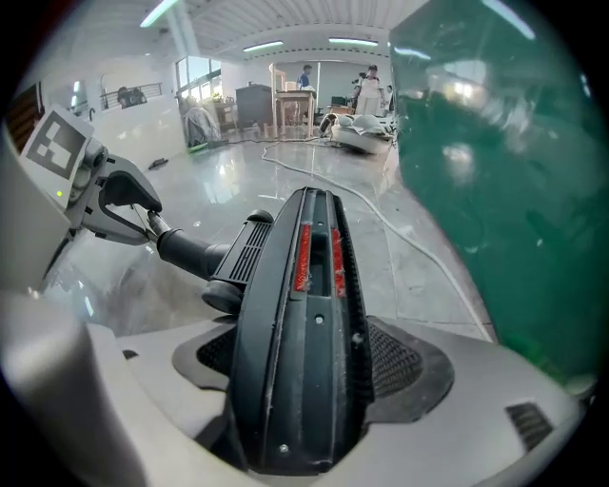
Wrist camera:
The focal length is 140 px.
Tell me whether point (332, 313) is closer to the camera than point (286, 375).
no
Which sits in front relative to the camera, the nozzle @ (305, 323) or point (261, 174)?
the nozzle @ (305, 323)
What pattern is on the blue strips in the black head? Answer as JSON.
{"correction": "The strips in the black head are red, not blue."}
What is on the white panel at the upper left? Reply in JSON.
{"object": "black and white square marker"}
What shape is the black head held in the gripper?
It is long and narrow, with a rounded end.
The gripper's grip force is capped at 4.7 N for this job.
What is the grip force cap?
The grip force is capped at 4.7 N.
